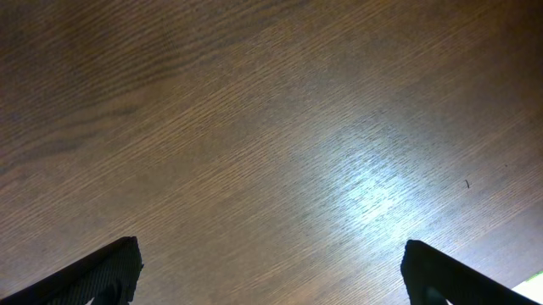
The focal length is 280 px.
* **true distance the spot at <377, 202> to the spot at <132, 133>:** 21.9 cm.
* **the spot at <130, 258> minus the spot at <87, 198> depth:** -12.9 cm.
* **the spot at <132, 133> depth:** 21.0 cm.
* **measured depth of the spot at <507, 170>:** 26.8 cm.
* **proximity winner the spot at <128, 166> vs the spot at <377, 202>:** The spot at <128, 166>.
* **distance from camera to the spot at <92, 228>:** 22.5 cm.
